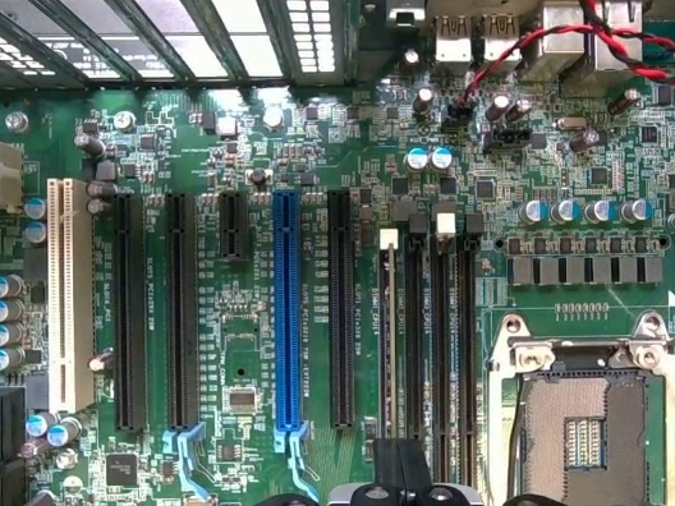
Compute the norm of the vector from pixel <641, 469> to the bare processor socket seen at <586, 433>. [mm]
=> 26
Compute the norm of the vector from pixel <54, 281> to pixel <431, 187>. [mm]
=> 145
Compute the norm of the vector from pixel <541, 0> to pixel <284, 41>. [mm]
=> 90
